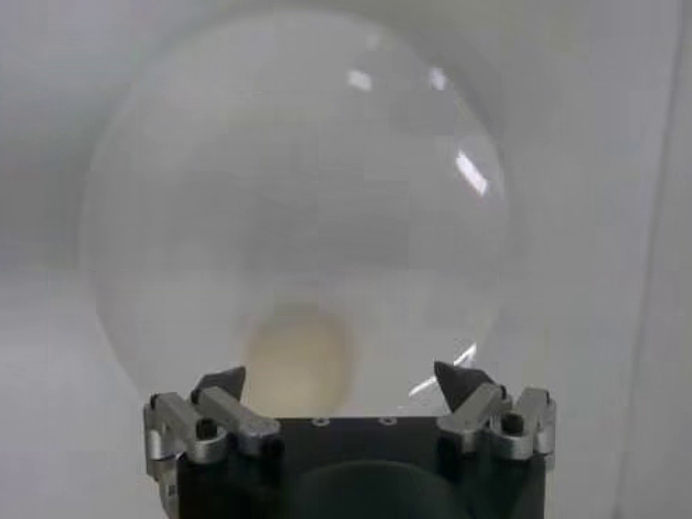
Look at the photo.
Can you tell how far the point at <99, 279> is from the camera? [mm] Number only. 296
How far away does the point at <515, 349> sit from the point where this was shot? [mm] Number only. 417
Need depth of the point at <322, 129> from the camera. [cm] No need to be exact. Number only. 34
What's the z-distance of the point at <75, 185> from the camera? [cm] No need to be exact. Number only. 29
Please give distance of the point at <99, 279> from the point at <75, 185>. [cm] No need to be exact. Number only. 6
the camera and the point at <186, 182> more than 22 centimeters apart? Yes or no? Yes
